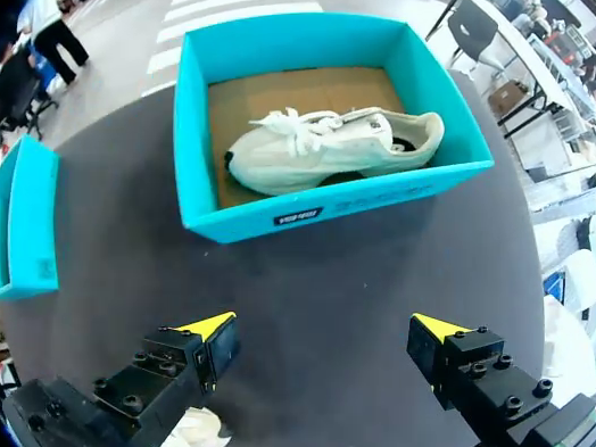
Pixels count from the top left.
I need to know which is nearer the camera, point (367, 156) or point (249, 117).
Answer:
point (367, 156)
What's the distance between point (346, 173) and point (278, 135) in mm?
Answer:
118 mm
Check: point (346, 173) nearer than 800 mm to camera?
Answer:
yes
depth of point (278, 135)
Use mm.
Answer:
280 mm
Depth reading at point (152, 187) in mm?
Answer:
336 mm
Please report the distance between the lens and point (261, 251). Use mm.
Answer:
330 mm
